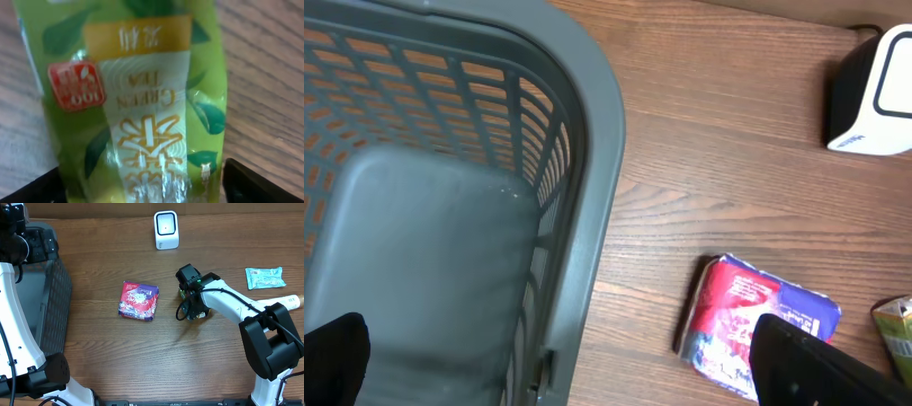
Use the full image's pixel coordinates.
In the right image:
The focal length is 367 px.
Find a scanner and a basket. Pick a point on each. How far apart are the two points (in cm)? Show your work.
Scanner: pixel (873, 96), depth ≈ 38.5 cm
Basket: pixel (584, 169), depth ≈ 15.0 cm
Gap in the image plane ≈ 34.2 cm
Depth gap = 38.5 − 15.0 = 23.5 cm
Straight-line distance = √(gap in the image plane² + depth gap²) = √(34.2² + 23.5²) = 41.5 cm
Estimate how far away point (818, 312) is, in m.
0.367
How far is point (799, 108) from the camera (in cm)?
45.3
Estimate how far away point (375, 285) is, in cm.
40.6
